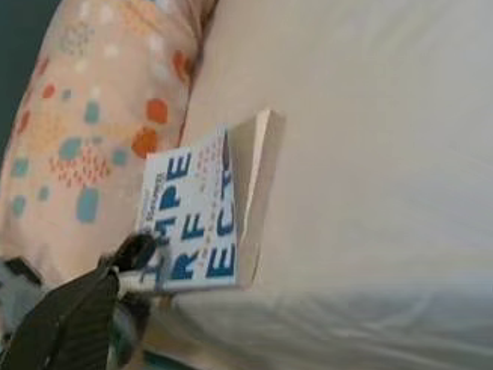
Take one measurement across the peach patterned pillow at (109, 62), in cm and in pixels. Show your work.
Real size: about 19.0 cm
Edges: (44, 39), (188, 91)
Size in pixels = sqrt((188 - 44)^2 + (91 - 39)^2) = 153 px
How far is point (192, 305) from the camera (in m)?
0.467
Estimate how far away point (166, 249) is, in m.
0.528
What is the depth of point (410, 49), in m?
0.320
